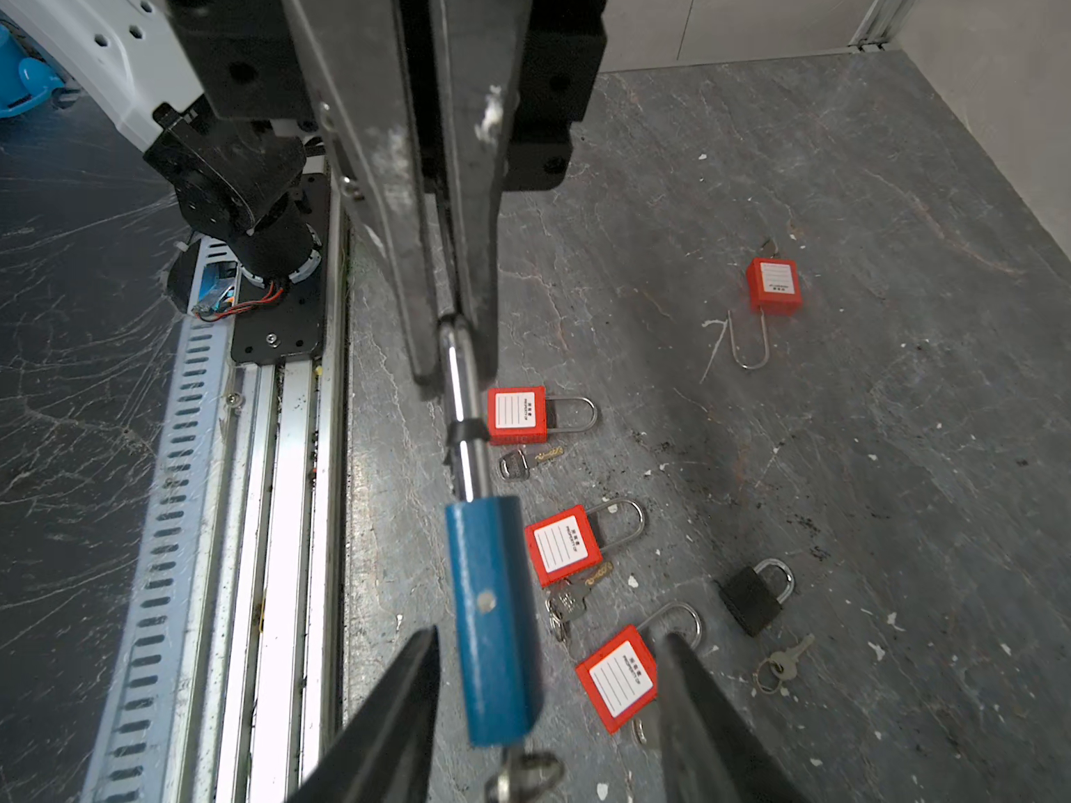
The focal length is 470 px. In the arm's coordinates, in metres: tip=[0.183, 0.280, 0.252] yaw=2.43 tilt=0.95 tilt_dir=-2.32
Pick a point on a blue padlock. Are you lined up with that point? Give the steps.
Blue padlock: at (487, 617)
Going straight down, the gripper lands at: (544, 654)
Error right in the image ~ -0.011 m
Error up in the image ~ 0.005 m
Image right, in the arm's axes = (cos(yaw), sin(yaw)) = (cos(2.43), sin(2.43)) = (-0.757, 0.653)
Image up, in the arm's axes = (-sin(yaw), cos(yaw)) = (-0.653, -0.757)
Move = error right * image right + error up * image up = -0.011 * (-0.757, 0.653) + 0.005 * (-0.653, -0.757) = (0.005, -0.011) m
Goal = tip + move = (0.183, 0.280) + (0.005, -0.011) = (0.188, 0.269) m
Length of the move = sqrt(0.005**2 + (-0.011)**2) = 0.012 m
Lined up (within 0.02 m)? 0.012 < 0.02, so yes
